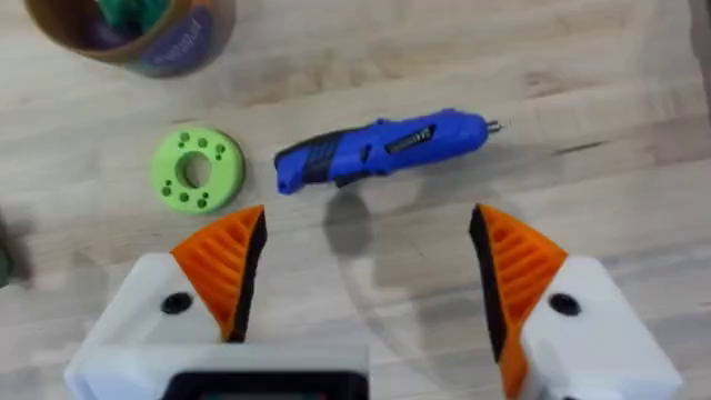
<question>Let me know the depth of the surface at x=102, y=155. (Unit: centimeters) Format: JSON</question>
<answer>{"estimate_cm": 43.0}</answer>
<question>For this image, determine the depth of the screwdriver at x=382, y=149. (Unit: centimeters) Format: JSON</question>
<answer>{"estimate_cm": 35.0}</answer>
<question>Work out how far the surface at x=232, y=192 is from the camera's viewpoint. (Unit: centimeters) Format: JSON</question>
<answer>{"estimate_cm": 40.4}</answer>
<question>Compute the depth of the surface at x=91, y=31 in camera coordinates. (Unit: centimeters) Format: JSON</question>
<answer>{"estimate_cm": 37.8}</answer>
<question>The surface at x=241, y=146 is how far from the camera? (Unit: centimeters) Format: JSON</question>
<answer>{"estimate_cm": 42.2}</answer>
